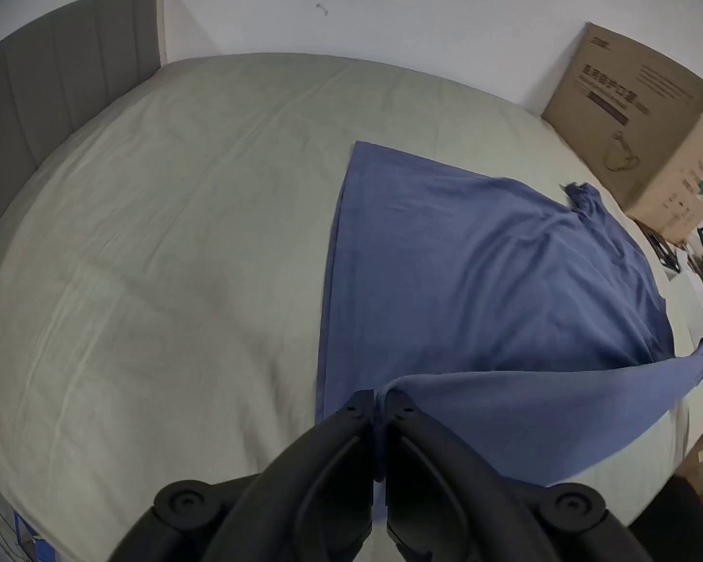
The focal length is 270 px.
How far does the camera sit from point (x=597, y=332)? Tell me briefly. 225 mm from the camera.
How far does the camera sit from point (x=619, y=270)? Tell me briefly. About 302 mm from the camera.
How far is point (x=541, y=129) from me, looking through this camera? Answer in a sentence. It's 660 mm away.
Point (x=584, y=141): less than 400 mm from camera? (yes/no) no
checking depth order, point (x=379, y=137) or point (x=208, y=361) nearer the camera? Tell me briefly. Closer: point (x=208, y=361)
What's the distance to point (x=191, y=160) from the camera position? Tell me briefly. 313 mm, roughly.
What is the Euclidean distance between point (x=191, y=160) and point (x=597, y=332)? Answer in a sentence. That's roughly 558 mm.
